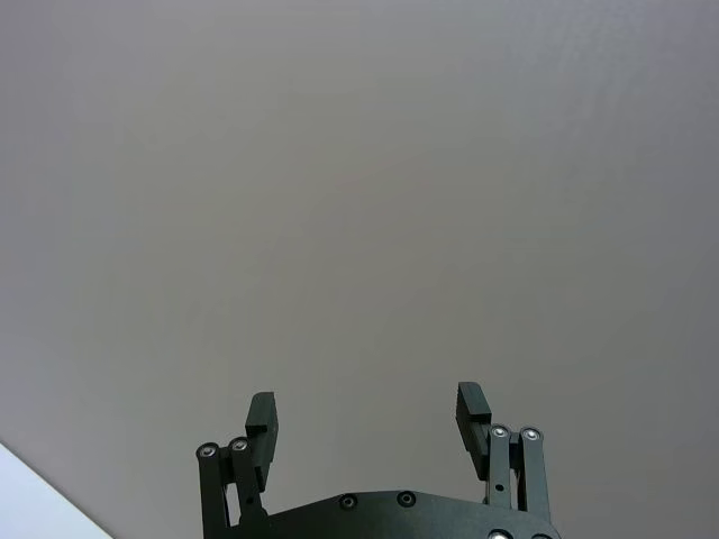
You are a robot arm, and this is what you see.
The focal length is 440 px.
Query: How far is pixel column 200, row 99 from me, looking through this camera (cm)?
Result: I'd say 33.4 centimeters.
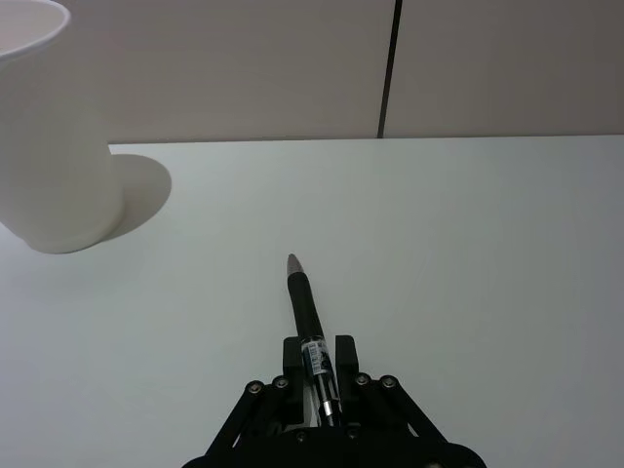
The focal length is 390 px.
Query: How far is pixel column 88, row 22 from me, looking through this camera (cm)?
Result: I'd say 23.9 centimeters.
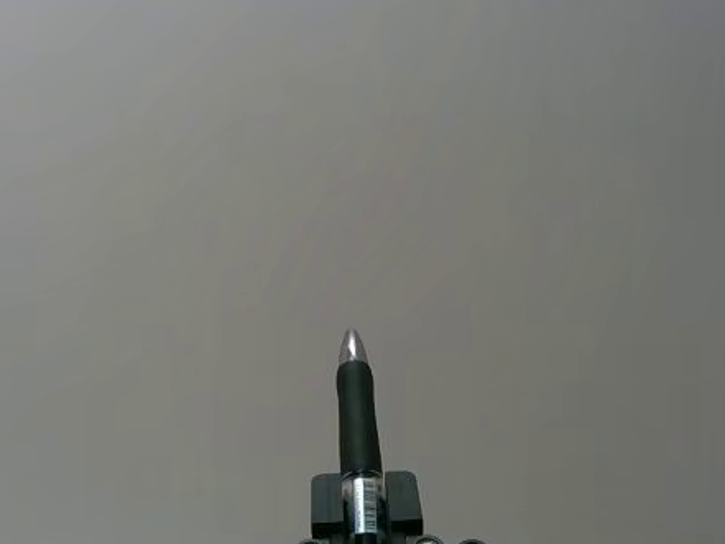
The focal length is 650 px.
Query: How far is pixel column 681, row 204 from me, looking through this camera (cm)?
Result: I'd say 27.1 centimeters.
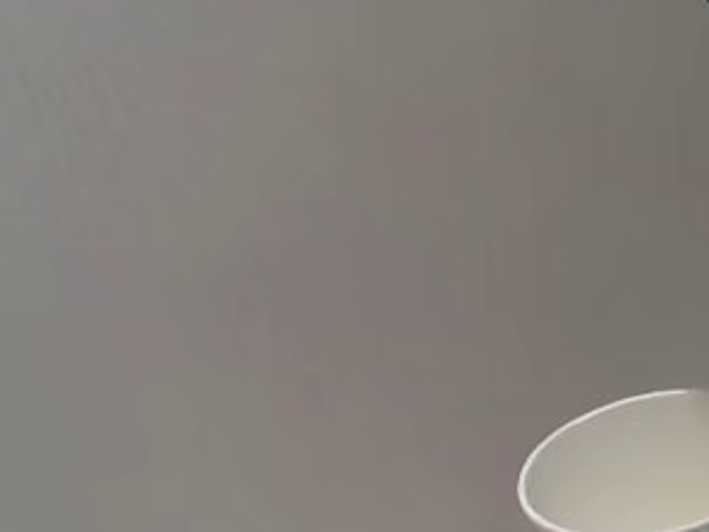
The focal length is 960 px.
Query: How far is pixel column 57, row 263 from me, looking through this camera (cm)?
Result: I'd say 30.7 centimeters.
